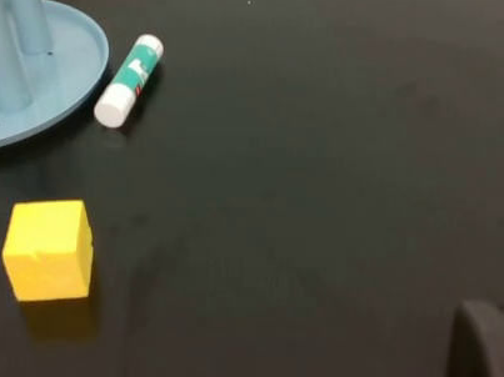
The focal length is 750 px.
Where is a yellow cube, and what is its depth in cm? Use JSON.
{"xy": [49, 237], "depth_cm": 34.6}
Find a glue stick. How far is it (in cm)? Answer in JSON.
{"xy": [115, 102], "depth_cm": 45.4}
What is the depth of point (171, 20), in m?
0.553
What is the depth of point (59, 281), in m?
0.353
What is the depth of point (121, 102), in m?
0.456
